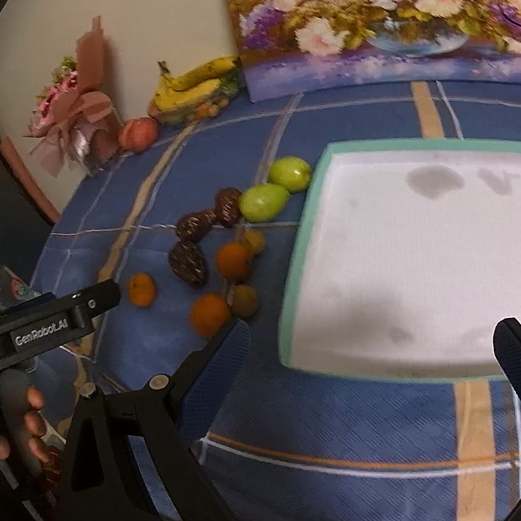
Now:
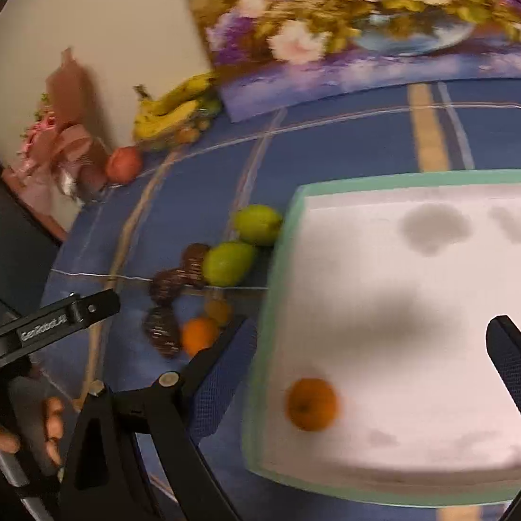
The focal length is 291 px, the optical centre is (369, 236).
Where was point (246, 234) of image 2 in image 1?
[281, 178]
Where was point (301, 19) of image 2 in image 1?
[326, 17]
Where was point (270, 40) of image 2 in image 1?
[297, 32]
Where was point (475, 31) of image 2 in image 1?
[470, 41]
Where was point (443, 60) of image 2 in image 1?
[441, 63]
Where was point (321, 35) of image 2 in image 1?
[342, 33]
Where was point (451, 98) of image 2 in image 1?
[446, 93]
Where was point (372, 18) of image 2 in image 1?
[386, 23]
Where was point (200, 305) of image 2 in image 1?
[230, 239]
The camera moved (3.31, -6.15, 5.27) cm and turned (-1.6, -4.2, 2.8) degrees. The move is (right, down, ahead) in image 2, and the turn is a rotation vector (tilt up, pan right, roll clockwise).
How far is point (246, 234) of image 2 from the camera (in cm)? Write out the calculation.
Same point in image 1: (281, 178)
Lens distortion: too large to triangulate
Estimated depth: about 23.6 cm
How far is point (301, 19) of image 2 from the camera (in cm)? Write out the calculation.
Same point in image 1: (326, 17)
Lens distortion: too large to triangulate
Estimated depth: about 30.4 cm
